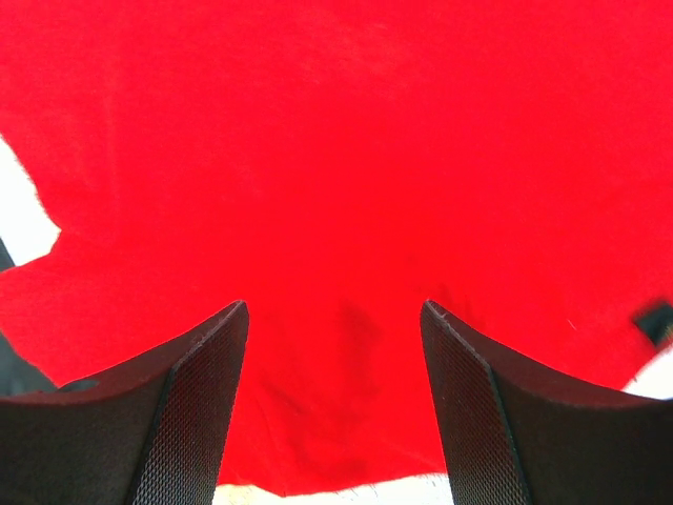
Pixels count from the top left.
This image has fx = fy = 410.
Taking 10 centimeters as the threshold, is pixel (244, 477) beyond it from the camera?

Yes

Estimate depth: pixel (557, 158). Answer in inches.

Close to 7.6 inches.

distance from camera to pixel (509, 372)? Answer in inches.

Maybe 3.3 inches.

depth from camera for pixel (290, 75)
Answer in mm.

The camera is 216 millimeters from pixel (290, 75).

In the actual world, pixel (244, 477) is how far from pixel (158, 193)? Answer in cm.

I'd say 17.2 centimeters.

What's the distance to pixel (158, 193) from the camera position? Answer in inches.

That's 9.3 inches.

